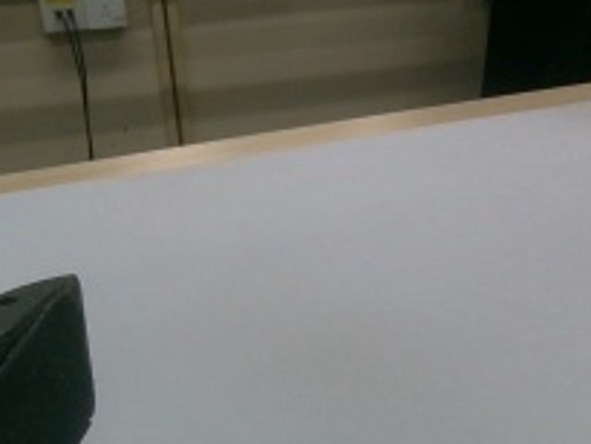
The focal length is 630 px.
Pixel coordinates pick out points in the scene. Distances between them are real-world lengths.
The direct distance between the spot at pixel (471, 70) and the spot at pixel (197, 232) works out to 169.7 cm.
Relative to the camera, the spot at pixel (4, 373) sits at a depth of 7.1 cm.
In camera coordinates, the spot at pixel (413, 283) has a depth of 29.2 cm.
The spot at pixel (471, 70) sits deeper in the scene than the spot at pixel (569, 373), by 163.7 cm.
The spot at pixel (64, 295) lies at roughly 8.7 cm from the camera.
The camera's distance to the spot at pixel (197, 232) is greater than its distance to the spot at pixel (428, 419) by 12.7 cm.
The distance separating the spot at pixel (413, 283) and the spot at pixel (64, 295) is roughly 22.4 cm.
